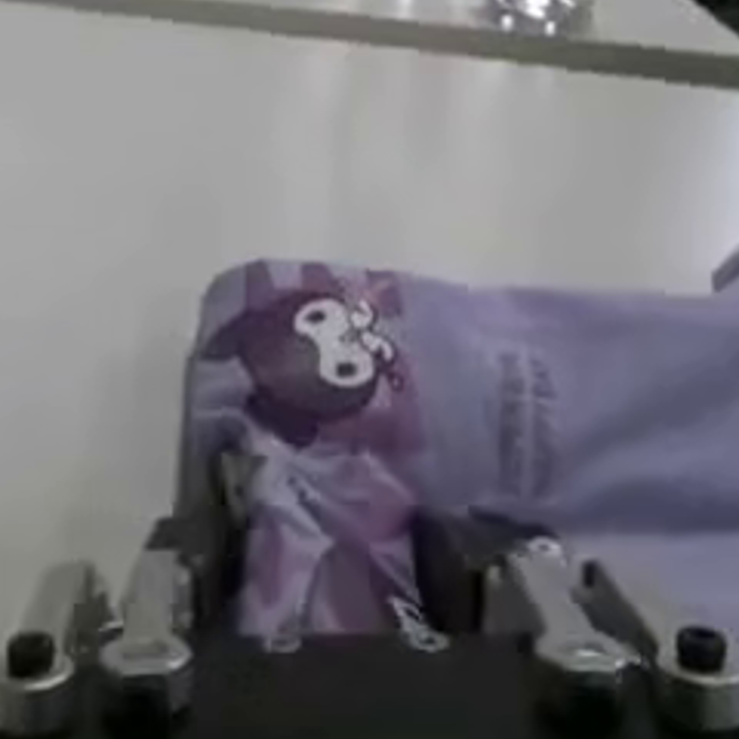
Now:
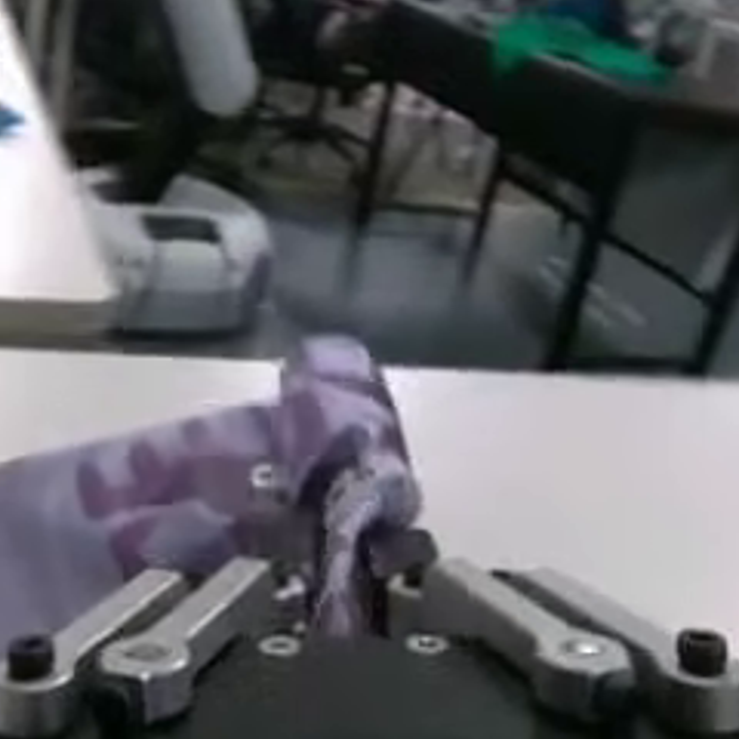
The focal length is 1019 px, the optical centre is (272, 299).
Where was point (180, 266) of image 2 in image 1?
hidden
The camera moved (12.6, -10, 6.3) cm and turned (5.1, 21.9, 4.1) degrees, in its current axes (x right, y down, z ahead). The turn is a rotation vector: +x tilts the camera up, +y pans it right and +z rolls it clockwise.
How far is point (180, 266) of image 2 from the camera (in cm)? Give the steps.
Same point in image 1: hidden, so can't triangulate
Estimated depth: about 218.2 cm
